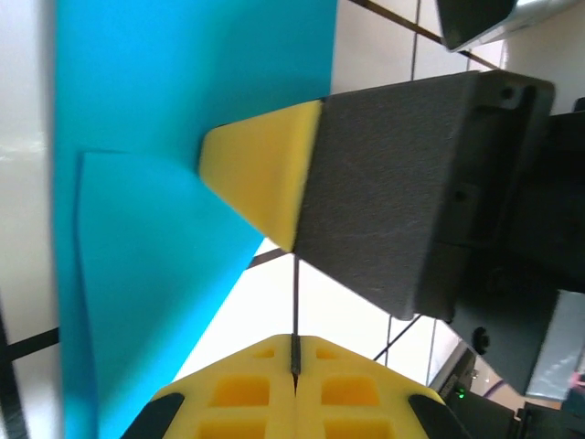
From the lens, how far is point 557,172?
0.274 feet

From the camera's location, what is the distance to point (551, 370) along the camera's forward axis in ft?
0.233

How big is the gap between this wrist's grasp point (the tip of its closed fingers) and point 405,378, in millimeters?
32

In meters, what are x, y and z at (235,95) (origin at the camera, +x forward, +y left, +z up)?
(0.113, 0.017, 0.039)

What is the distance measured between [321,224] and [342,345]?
0.134 metres

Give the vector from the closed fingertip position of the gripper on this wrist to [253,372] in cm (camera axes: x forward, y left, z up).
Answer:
(-2.2, 0.9, 0.4)

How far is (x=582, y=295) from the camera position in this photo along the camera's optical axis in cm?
6.9

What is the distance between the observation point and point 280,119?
0.083 metres

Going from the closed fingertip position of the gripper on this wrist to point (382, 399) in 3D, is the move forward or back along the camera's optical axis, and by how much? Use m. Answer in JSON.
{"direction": "back", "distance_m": 0.031}

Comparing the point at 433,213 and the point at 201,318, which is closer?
the point at 433,213

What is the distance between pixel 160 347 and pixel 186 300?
1.6cm

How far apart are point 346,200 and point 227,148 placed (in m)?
0.036

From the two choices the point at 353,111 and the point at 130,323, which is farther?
the point at 130,323

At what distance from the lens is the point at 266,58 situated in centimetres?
11.9

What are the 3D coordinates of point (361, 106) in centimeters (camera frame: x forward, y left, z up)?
(7.8, -1.5, 2.5)

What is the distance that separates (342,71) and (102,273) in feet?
0.395

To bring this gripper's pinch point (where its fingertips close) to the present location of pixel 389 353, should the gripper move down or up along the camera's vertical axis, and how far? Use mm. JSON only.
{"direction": "down", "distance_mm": 59}

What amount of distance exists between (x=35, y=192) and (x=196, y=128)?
4.4cm

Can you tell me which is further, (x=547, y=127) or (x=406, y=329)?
(x=406, y=329)

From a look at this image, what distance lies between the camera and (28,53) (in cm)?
7.2

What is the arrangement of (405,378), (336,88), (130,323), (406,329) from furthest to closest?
(406,329) > (336,88) > (130,323) > (405,378)

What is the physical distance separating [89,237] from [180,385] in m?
0.044

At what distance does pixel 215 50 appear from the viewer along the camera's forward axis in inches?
4.10

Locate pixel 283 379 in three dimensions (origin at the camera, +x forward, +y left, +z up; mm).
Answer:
(69, 1, -30)

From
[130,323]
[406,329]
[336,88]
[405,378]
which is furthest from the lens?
[406,329]

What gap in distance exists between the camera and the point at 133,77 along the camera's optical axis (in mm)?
88

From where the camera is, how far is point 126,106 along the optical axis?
0.088 metres
